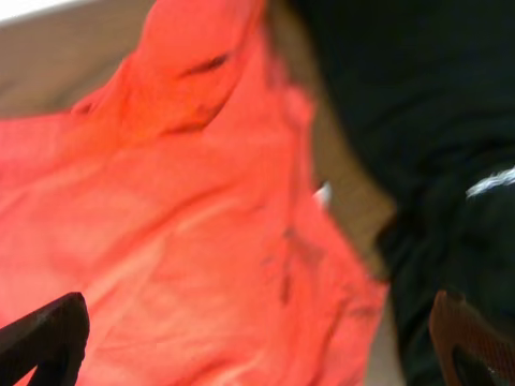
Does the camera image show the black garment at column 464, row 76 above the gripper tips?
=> Yes
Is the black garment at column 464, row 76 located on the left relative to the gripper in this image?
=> No
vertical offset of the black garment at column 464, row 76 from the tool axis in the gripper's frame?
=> 3.3 cm up
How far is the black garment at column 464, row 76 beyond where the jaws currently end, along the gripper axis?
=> 28.2 cm
